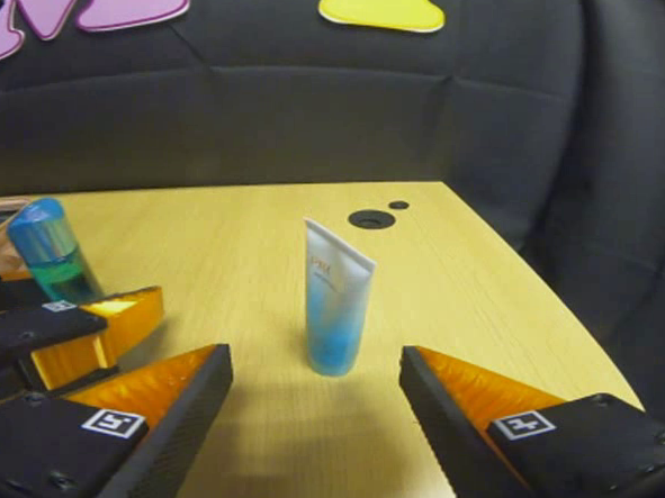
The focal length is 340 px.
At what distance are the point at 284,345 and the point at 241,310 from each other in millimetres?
49

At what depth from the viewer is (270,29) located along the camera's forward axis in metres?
0.318

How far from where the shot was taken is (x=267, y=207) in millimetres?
417

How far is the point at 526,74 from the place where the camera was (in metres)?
0.386

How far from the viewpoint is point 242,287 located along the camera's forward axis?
26.9 centimetres

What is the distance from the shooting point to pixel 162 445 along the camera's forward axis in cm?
6.3

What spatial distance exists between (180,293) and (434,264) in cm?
22.6

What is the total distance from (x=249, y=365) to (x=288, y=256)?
0.462 ft

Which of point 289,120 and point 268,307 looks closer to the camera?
point 268,307

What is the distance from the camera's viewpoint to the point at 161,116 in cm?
38.0

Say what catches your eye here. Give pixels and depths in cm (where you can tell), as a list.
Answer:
- tube [335, 296]
- wooden table [491, 289]: 27.5 cm

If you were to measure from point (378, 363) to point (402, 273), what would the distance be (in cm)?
11.2

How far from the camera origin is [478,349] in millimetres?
212

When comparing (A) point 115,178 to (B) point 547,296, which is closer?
(B) point 547,296

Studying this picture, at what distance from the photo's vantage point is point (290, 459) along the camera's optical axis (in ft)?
0.455

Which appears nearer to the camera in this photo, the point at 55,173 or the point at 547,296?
the point at 547,296

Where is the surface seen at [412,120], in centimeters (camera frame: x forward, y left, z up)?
(43.9, -11.5, 20.3)

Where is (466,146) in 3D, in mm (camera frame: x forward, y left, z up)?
(478, -211, 178)
